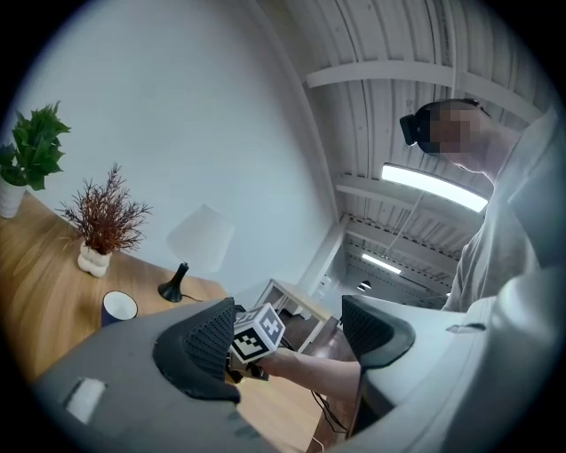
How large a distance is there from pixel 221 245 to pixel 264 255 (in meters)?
1.212

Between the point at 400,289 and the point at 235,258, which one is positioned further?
the point at 400,289

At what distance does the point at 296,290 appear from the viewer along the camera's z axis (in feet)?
6.788

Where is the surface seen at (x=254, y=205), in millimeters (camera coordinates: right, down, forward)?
(-280, -206, 1297)

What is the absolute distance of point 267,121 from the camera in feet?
3.509

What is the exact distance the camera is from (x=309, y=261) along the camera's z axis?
100.79 inches

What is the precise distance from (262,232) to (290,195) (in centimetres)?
56.9

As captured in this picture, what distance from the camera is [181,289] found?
460 mm

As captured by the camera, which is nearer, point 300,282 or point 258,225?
point 258,225

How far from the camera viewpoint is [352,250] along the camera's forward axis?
12.655ft

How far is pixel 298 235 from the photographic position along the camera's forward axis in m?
2.003

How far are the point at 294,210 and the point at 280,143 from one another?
830 mm

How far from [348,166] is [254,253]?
2.039m

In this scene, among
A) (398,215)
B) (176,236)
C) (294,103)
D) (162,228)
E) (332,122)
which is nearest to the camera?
(176,236)

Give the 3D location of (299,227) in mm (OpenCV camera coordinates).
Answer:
(248, 20, 1953)

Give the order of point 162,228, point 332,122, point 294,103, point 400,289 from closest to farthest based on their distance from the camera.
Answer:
1. point 162,228
2. point 294,103
3. point 332,122
4. point 400,289

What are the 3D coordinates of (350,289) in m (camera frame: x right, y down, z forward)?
(2.202, 2.056, 3.870)

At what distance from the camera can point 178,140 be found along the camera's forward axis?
671 millimetres

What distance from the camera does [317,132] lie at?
145.2 cm

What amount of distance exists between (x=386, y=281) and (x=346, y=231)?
255.5 centimetres

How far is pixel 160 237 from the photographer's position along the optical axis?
0.776 m

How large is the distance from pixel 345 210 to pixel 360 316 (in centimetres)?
326.5

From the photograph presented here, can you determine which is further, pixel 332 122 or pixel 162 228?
pixel 332 122
